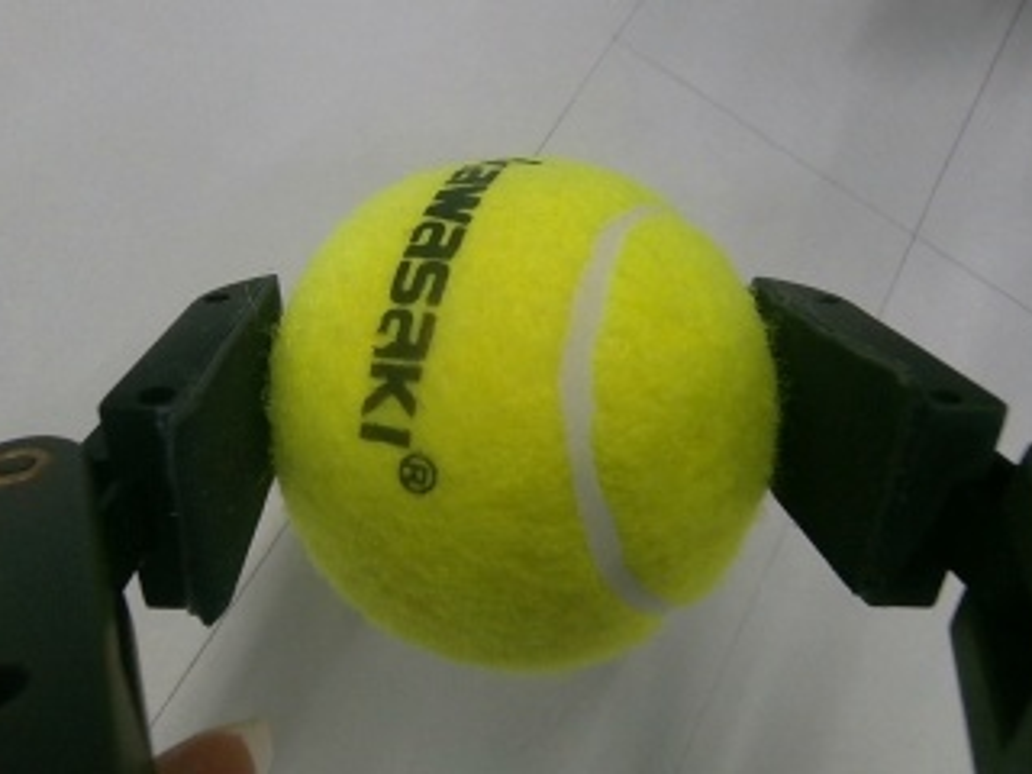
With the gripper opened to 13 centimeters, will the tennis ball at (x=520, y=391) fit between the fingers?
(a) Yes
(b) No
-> a
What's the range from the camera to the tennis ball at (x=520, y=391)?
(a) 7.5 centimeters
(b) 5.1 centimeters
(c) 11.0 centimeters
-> a
